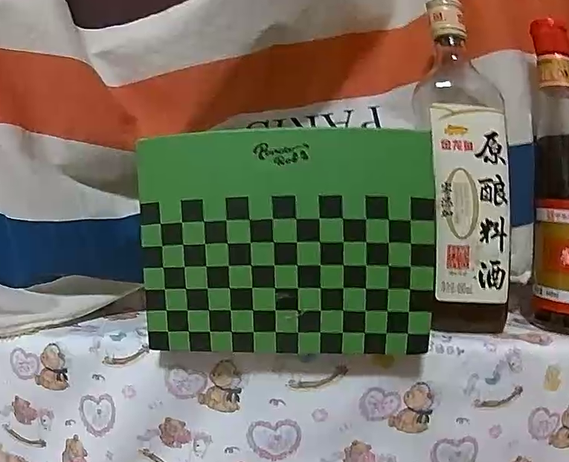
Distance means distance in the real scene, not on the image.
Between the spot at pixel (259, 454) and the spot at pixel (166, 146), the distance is 21.0 cm.
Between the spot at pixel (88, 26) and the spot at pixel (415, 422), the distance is 40.2 cm.
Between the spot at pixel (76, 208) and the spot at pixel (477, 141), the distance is 30.0 cm.
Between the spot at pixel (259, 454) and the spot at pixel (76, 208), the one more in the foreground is the spot at pixel (259, 454).
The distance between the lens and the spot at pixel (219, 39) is 32.2 cm.
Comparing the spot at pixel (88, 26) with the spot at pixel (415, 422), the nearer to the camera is the spot at pixel (415, 422).
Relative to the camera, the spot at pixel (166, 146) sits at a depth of 26.1 cm.
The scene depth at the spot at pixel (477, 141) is 30.5 cm.
